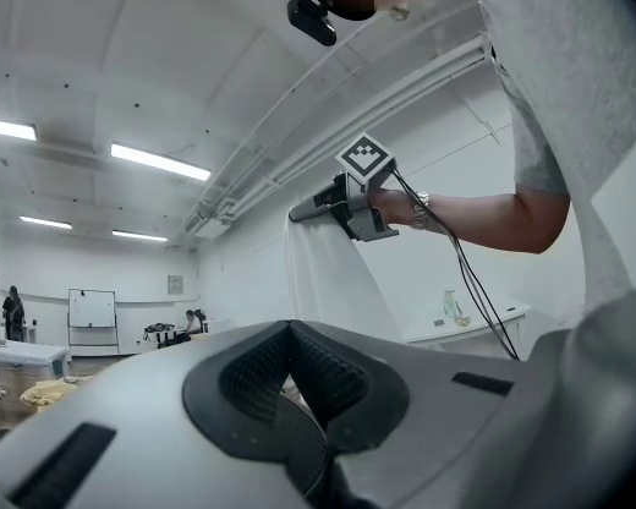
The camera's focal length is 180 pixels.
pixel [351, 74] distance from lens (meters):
1.5
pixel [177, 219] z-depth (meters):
3.7
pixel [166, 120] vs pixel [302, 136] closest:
pixel [166, 120]
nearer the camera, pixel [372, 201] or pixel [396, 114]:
pixel [372, 201]
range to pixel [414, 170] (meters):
1.9
